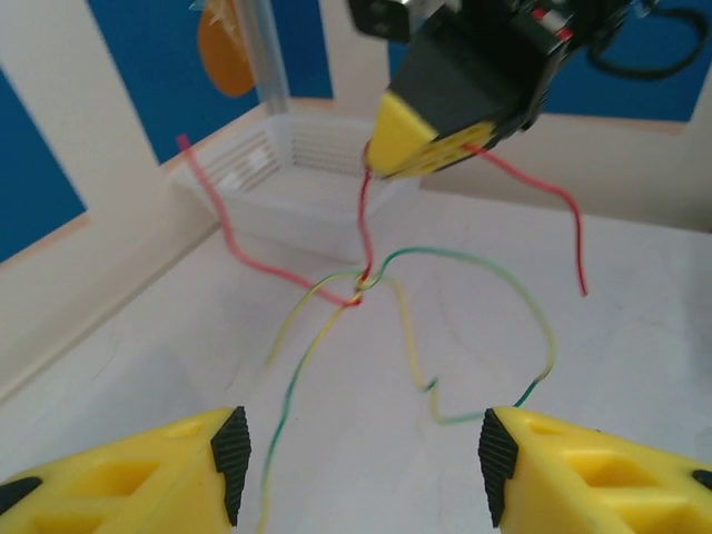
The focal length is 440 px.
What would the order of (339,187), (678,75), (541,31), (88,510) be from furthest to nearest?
(339,187) → (678,75) → (541,31) → (88,510)

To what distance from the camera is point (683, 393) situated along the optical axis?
406mm

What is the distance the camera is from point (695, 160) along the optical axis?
0.57 m

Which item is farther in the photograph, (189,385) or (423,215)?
(423,215)

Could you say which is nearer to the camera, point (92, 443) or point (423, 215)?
point (92, 443)

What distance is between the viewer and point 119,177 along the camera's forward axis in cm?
59.6

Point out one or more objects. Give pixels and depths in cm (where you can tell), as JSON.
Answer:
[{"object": "knot", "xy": [362, 287], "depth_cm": 56.7}, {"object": "yellow-green cable", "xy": [532, 302]}]

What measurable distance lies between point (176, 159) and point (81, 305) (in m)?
0.25

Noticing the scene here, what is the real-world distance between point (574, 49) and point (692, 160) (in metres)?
0.50

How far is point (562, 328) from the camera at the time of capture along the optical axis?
482 mm

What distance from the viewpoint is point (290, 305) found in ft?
1.85

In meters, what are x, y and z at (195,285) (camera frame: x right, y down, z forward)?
(-0.230, 0.027, 0.621)

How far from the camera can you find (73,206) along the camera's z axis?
54.9 cm

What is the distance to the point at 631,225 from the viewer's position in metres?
0.60

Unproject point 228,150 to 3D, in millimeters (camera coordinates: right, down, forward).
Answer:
(-217, -196, 740)

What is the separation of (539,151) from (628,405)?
39.9cm

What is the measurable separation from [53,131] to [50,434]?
13.48 inches

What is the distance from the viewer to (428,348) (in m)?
0.48
